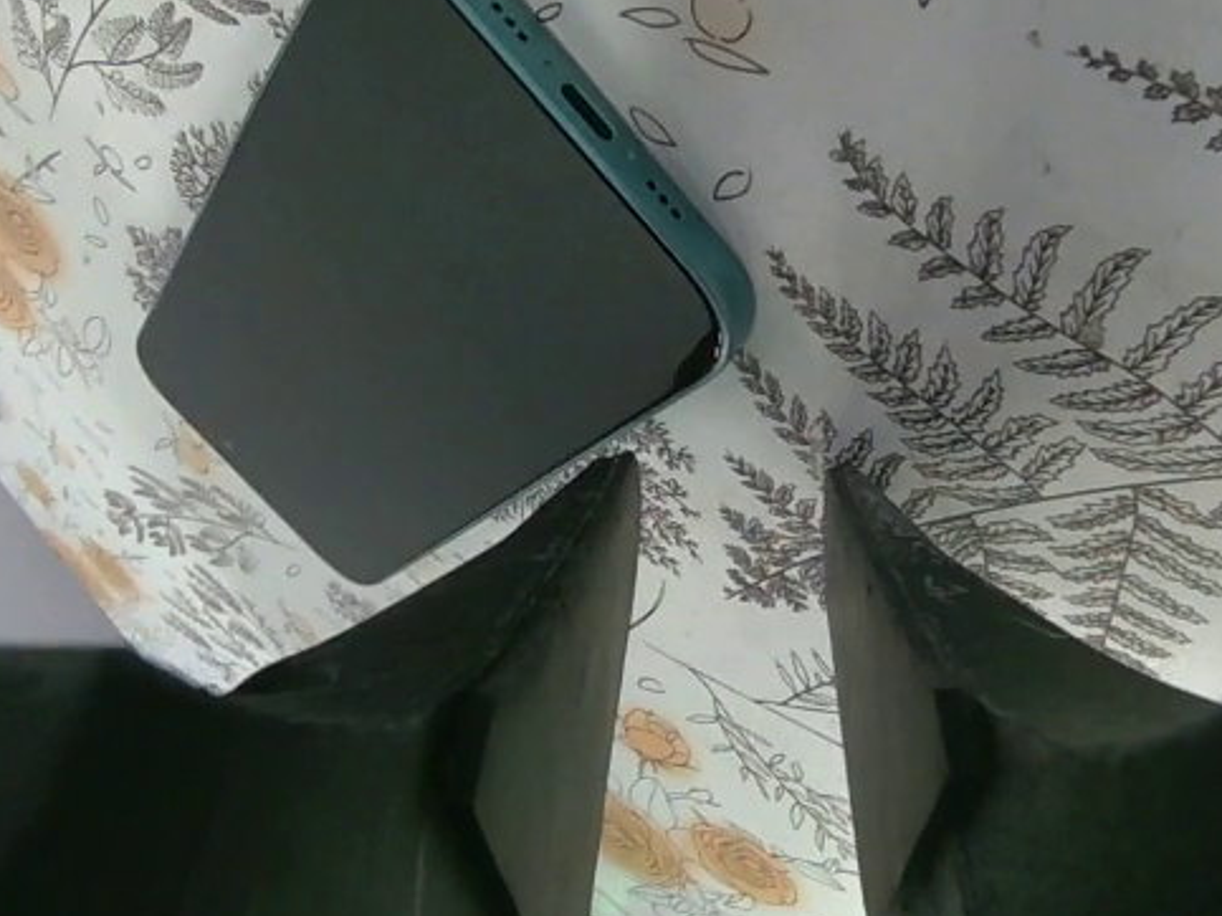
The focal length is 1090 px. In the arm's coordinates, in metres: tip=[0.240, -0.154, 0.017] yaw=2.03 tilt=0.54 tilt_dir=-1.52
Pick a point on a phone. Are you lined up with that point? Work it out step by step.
Phone: pixel (454, 292)
Spot straight below the gripper: (751, 447)
Gap right in the image ≈ -0.047 m
Gap up in the image ≈ 0.015 m
Image right, in the arm's axes = (cos(yaw), sin(yaw)) = (cos(2.03), sin(2.03)) = (-0.443, 0.896)
Image up, in the arm's axes = (-sin(yaw), cos(yaw)) = (-0.896, -0.443)
Move = gap right × image right + gap up × image up = -0.047 × (-0.443, 0.896) + 0.015 × (-0.896, -0.443) = (0.007, -0.049) m
New position = tip + move = (0.240, -0.154) + (0.007, -0.049) = (0.247, -0.203) m
Distance to move = √(0.007² + (-0.049)²) = 0.049 m
Lined up (within 0.02 m)? 0.049 ≥ 0.02, so no
